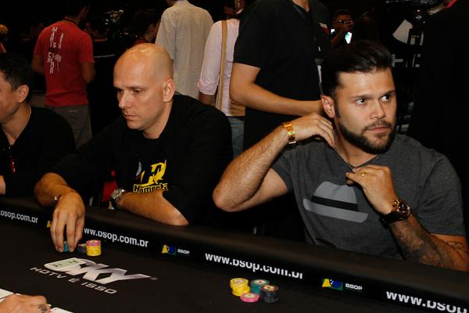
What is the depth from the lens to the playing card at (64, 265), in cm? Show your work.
Edge pixels: (47, 268), (83, 260)
Real size parallel to the image plane ≈ 11.5 cm
Apparent size = √((83 − 47)² + (268 − 260)²) = 37 px
Focal length ≈ 630 px
Distance from the camera = focal length × real size ÷ apparent size = 630 × 11.5 ÷ 37 = 195.8 cm
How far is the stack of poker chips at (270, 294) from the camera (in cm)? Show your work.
Edge pixels: (269, 283), (269, 303)
Real size parallel to the image plane ≈ 5.0 cm
Apparent size = 303 − 283 = 20 px
Distance from the camera = focal length × real size ÷ apparent size = 630 × 5.0 ÷ 20 = 157.5 cm
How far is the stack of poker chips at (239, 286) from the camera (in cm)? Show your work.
Edge pixels: (229, 287), (250, 287)
Real size parallel to the image plane ≈ 5.4 cm
Apparent size = 250 − 229 = 21 px
Distance from the camera = focal length × real size ÷ apparent size = 630 × 5.4 ÷ 21 = 162.0 cm
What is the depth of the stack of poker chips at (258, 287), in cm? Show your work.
Edge pixels: (250, 283), (269, 283)
Real size parallel to the image plane ≈ 5.1 cm
Apparent size = 269 − 250 = 19 px
Distance from the camera = focal length × real size ÷ apparent size = 630 × 5.1 ÷ 19 = 169.1 cm
